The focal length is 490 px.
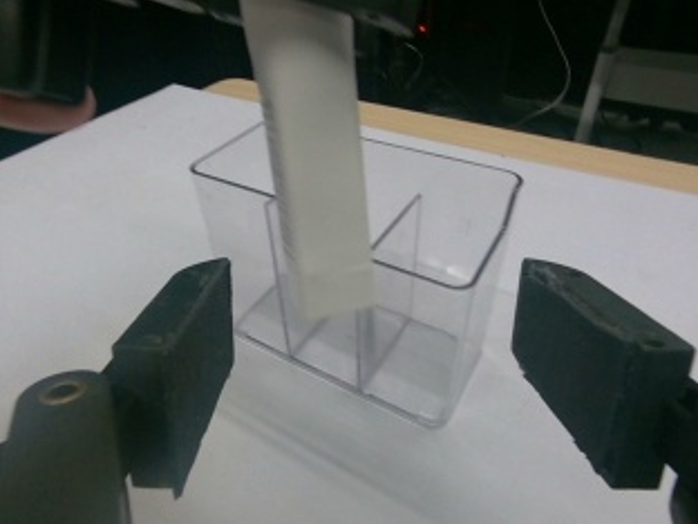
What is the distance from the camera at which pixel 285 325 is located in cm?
23.6

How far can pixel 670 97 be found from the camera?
1429 millimetres

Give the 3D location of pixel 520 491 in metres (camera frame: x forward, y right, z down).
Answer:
(0.201, 0.070, 0.094)

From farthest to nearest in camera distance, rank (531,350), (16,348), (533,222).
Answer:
(533,222) > (16,348) > (531,350)

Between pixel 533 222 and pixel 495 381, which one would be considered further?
pixel 533 222

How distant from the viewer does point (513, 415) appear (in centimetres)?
22.9

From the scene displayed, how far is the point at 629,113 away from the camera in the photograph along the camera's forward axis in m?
1.832

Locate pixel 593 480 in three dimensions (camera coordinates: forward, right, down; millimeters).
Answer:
(205, 102, 91)

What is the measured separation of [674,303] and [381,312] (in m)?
0.195

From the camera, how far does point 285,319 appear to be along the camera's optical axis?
232mm

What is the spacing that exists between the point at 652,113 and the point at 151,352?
2.141 meters

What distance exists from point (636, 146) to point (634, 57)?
411mm

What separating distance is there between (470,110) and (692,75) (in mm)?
619

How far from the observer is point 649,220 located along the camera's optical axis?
0.342 m

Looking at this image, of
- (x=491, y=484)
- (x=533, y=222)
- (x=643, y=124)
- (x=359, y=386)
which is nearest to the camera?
(x=491, y=484)

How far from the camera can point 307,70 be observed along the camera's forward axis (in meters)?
0.104

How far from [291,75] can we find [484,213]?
127mm

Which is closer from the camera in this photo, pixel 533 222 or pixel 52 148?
pixel 533 222

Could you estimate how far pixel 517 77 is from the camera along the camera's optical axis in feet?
5.564

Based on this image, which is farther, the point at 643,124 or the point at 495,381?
the point at 643,124

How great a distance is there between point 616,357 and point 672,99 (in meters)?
1.696

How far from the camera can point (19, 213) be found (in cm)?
37.0

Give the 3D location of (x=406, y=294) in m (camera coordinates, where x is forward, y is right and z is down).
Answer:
(0.178, 0.021, 0.012)
